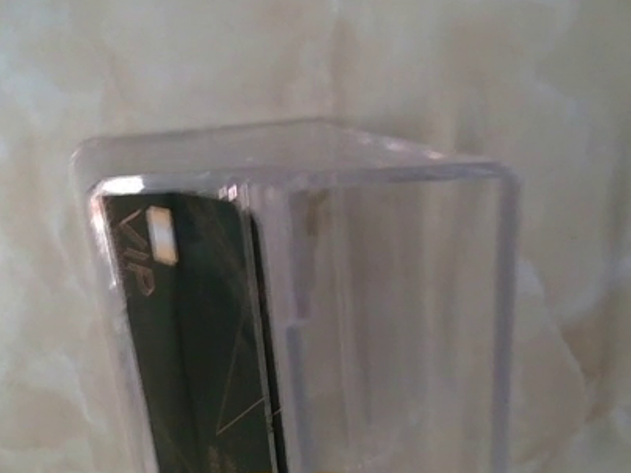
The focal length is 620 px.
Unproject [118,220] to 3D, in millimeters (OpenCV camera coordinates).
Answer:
(-42, -3, 129)

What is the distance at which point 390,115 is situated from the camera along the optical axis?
0.483 feet

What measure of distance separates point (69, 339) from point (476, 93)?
0.120m

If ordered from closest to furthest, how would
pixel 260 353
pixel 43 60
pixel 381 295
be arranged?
pixel 260 353 → pixel 43 60 → pixel 381 295

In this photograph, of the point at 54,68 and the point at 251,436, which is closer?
the point at 251,436

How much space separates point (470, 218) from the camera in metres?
0.156

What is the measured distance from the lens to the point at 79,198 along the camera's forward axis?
0.149 meters

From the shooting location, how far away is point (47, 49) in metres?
0.139

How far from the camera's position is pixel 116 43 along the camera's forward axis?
5.49 inches

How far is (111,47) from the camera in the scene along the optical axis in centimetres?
14.0

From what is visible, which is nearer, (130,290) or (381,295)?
(130,290)

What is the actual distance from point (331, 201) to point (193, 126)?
0.123ft

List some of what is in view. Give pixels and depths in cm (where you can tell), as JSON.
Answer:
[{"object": "dark credit card", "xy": [190, 343], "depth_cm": 12.2}, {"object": "clear plastic box", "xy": [417, 296]}]

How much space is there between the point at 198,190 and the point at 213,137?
0.125 ft

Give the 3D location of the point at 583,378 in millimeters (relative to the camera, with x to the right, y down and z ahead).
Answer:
(74, 39, 170)

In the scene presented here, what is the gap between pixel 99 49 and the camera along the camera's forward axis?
14.0 cm

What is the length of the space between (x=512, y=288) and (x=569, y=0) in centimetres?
6.9

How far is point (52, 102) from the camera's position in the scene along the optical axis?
142mm
